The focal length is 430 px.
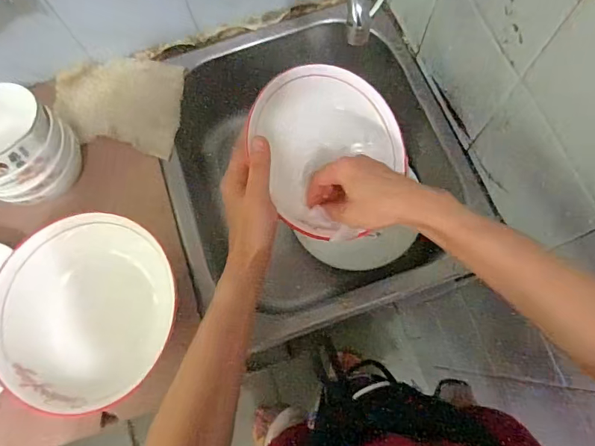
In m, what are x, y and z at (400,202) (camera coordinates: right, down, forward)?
(0.086, -0.017, 0.358)

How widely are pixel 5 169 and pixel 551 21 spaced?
0.517 meters

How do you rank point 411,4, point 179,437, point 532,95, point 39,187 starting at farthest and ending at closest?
point 411,4, point 39,187, point 532,95, point 179,437

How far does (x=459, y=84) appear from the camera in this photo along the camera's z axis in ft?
1.615

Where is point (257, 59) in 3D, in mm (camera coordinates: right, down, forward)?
(-58, -234, 606)

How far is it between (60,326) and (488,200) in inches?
19.13

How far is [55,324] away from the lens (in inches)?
16.49

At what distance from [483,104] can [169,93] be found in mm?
393

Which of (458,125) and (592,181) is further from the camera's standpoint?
(458,125)

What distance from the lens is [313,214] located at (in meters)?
0.441

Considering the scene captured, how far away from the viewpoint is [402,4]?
0.553 meters

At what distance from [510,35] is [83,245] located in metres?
0.453

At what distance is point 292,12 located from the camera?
0.602 meters

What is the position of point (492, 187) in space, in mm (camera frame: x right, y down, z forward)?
(230, -42, 503)

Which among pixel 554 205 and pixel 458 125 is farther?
pixel 458 125

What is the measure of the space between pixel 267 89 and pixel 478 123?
250mm

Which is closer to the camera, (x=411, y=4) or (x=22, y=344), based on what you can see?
(x=22, y=344)

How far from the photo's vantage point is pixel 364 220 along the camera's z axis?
1.238 ft

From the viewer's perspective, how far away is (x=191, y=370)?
0.353 metres

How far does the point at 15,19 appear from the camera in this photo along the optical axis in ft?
1.612

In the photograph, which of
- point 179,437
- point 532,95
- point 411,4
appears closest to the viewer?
point 179,437

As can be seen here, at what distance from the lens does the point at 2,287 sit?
15.89 inches

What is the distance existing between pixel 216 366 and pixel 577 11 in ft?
1.266
